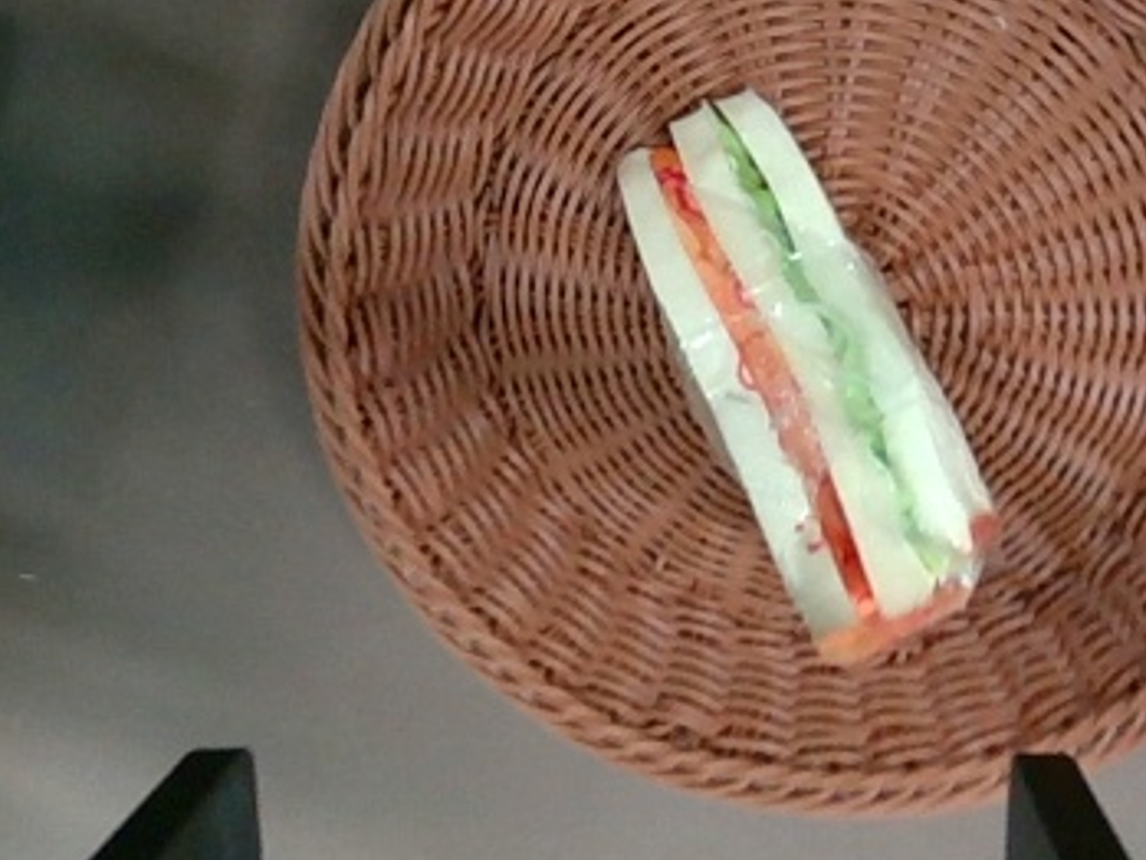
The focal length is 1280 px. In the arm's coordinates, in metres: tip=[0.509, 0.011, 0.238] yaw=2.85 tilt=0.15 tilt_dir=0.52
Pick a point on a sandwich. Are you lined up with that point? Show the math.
Sandwich: pixel (842, 441)
Going straight down, the gripper lands at: (742, 424)
Offset right in the picture ≈ 0.023 m
Offset up in the picture ≈ -0.001 m
Picture right, in the arm's axes = (cos(yaw), sin(yaw)) = (cos(2.85), sin(2.85)) = (-0.958, 0.287)
Picture up, in the arm's axes = (-sin(yaw), cos(yaw)) = (-0.287, -0.958)
Move = offset right × picture right + offset up × picture up = 0.023 × (-0.958, 0.287) + (-0.001) × (-0.287, -0.958) = (-0.022, 0.008) m
Goal = tip + move = (0.509, 0.011) + (-0.022, 0.008) = (0.487, 0.019) m
Length of the move = √((-0.022)² + 0.008²) = 0.023 m
Lined up (within 0.02 m)? 0.023 ≥ 0.02, so no
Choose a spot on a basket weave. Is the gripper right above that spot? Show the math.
Basket weave: pixel (1075, 90)
Going straight down, the gripper lands at: (742, 424)
Offset right in the picture ≈ 0.085 m
Offset up in the picture ≈ 0.071 m
Picture right, in the arm's axes = (cos(yaw), sin(yaw)) = (cos(2.85), sin(2.85)) = (-0.958, 0.287)
Picture up, in the arm's axes = (-sin(yaw), cos(yaw)) = (-0.287, -0.958)
Move = offset right × picture right + offset up × picture up = 0.085 × (-0.958, 0.287) + 0.071 × (-0.287, -0.958) = (-0.102, -0.044) m
Goal = tip + move = (0.509, 0.011) + (-0.102, -0.044) = (0.407, -0.033) m
Length of the move = √((-0.102)² + (-0.044)²) = 0.111 m
Lined up (within 0.02 m)? 0.111 ≥ 0.02, so no
